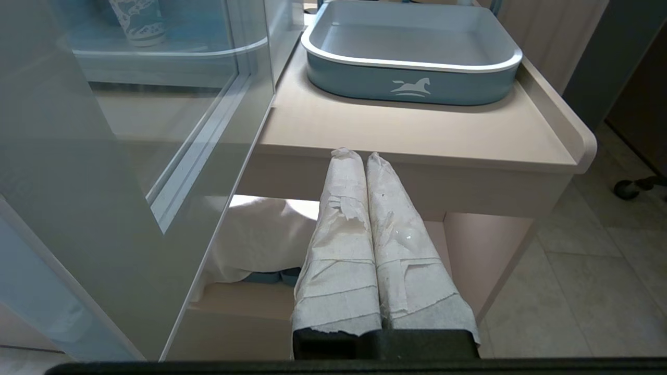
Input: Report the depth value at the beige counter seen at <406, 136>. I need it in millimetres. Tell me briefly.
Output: Around 441 millimetres.
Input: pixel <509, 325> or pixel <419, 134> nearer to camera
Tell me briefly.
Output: Pixel <419, 134>, I think.
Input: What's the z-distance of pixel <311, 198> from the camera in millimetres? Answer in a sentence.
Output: It's 490 millimetres away.
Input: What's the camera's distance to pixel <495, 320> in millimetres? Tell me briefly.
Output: Depth: 1189 millimetres.
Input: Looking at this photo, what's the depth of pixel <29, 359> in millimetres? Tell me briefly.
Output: Somewhere near 1060 millimetres.
